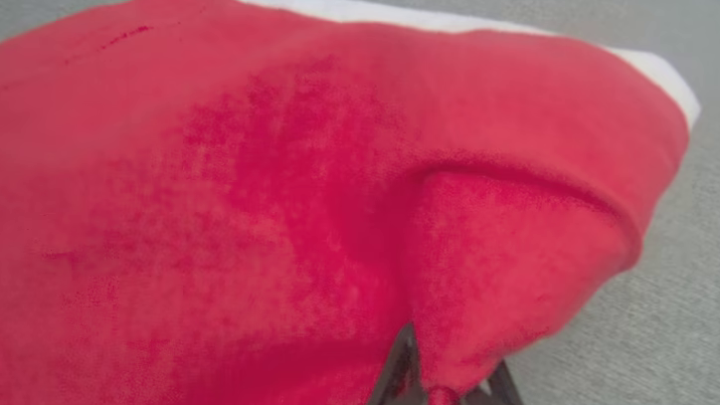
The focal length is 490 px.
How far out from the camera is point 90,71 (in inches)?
6.20

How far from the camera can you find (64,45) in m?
0.165

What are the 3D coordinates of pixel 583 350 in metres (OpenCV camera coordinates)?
(0.058, 0.038, 0.118)

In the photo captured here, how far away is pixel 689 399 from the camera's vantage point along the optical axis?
0.367 feet

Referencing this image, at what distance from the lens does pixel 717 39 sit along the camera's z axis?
0.205 metres

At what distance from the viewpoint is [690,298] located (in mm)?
128

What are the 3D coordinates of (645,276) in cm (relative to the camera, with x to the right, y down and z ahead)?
(8.3, 2.1, 13.1)

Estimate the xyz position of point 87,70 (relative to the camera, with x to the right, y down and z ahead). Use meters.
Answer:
(-0.078, -0.038, 0.158)

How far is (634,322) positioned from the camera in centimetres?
12.3

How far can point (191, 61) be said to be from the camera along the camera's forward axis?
0.162 m

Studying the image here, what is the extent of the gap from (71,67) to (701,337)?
19.6 centimetres

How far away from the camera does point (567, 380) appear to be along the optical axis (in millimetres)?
113

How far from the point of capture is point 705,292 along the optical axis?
0.130m
